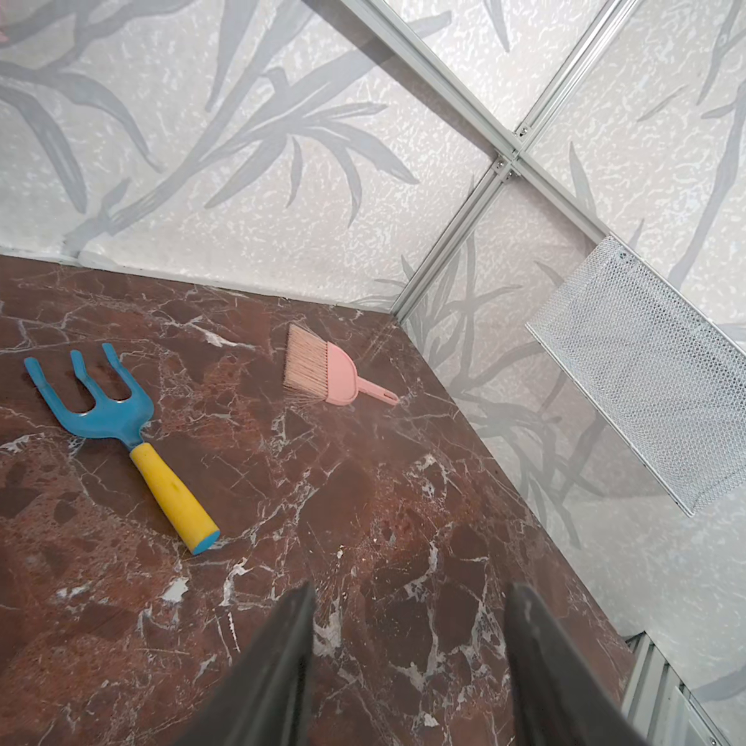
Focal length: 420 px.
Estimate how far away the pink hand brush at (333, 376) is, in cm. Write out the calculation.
Real size ≈ 18.4 cm
Edge pixels: (286, 353), (392, 405)
Size in pixels = √((392 - 286)² + (405 - 353)²) = 118 px
Depth = focal length · real size / size in pixels = 420 · 18.4 / 118 = 65.5 cm
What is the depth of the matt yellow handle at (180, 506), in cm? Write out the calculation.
Real size ≈ 10.5 cm
Edge pixels: (136, 446), (210, 547)
Size in pixels = √((210 - 136)² + (547 - 446)²) = 125 px
Depth = focal length · real size / size in pixels = 420 · 10.5 / 125 = 35.3 cm
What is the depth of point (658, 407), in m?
0.620
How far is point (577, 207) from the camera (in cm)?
72.9
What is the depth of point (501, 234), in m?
0.839
